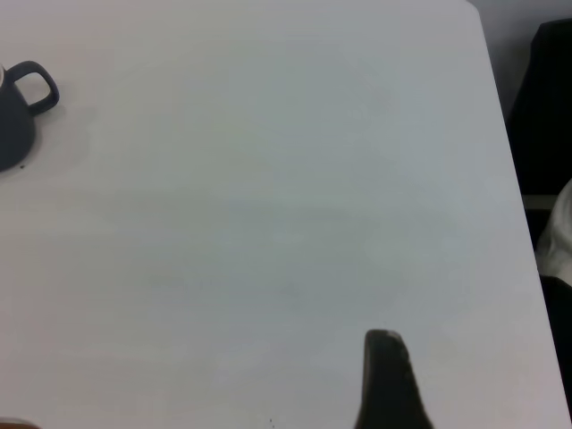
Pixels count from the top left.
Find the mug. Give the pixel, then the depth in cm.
(18,107), 51.3 cm
